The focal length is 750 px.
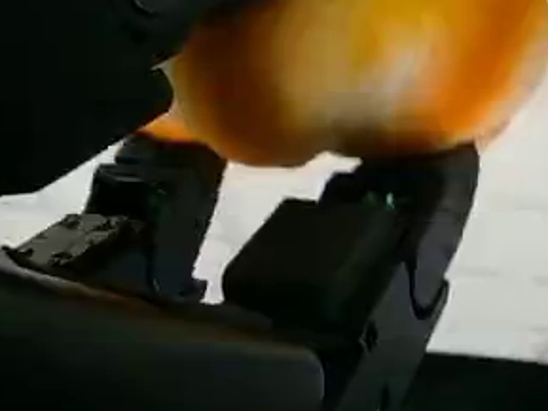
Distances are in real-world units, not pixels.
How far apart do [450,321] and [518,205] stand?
0.183 meters

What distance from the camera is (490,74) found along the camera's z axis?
12.9cm

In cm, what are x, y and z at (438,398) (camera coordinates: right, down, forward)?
(19.1, 22.3, 85.7)

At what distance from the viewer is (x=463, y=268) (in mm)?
337

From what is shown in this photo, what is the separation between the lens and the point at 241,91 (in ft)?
0.384

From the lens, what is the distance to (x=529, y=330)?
1.380 ft

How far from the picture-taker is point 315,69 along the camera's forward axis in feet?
0.372

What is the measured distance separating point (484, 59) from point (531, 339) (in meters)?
0.349

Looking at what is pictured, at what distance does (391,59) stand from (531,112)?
0.103 metres

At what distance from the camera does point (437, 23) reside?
0.383 ft

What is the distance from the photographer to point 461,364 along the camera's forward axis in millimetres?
868

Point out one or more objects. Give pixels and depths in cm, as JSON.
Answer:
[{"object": "bread", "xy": [376, 50], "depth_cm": 11.3}]

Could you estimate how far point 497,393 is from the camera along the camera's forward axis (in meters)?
0.848

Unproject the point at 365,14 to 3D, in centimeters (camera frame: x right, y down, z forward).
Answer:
(1.4, -2.9, 11.1)

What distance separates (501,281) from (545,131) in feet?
0.493
